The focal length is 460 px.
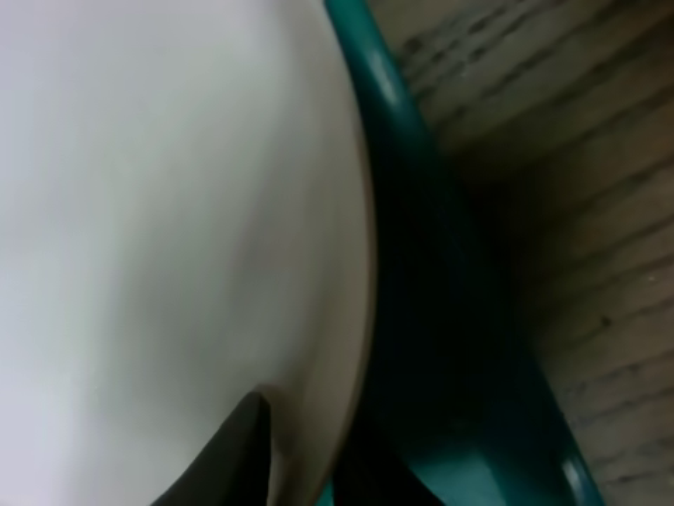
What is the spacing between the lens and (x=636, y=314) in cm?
8.7

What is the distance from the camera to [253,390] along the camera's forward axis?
0.321ft

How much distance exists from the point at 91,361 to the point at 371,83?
0.093 metres

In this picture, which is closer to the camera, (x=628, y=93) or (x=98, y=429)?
(x=628, y=93)

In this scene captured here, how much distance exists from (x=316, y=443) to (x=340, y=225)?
0.131ft

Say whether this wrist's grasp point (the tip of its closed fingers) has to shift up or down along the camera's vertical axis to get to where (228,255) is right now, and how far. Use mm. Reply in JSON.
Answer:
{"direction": "up", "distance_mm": 34}

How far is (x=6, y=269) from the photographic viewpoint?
11.1 cm

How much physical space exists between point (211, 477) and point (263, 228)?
0.159 ft

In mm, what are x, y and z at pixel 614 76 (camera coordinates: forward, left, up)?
(81, -47, 30)

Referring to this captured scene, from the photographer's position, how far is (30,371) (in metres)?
0.113

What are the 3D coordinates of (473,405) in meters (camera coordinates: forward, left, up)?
(0.093, -0.027, -0.030)

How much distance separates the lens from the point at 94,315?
10.8 centimetres

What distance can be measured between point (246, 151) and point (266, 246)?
2.0 cm

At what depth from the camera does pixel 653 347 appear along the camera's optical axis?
8.8 cm

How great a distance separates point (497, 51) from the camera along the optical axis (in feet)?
0.274

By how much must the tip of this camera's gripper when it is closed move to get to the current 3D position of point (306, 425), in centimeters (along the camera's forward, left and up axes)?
(-0.8, -0.2, 0.2)

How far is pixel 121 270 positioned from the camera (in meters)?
0.105

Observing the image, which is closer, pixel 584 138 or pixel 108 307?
pixel 584 138

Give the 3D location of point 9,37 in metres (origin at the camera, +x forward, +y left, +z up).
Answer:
(0.094, 0.073, 0.048)

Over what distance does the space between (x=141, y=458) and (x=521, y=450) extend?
0.086m

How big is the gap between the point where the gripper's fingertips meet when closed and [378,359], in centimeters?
2.1

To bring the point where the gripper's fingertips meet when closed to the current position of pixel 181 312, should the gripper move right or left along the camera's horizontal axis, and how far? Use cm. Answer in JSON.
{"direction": "left", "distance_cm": 2.8}

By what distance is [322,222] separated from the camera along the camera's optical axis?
87 mm

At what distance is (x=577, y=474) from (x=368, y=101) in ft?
0.265
